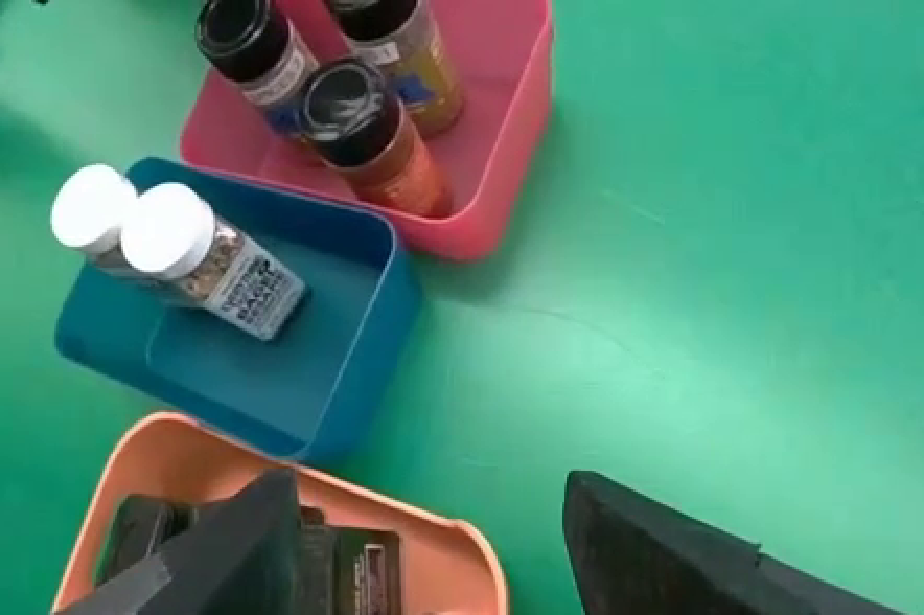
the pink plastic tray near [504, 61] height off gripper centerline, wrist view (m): 0.089 up
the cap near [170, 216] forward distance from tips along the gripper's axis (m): 0.231
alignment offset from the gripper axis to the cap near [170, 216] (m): 0.106 left / 0.016 up
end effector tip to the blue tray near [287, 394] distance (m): 0.294
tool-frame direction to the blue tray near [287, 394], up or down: down
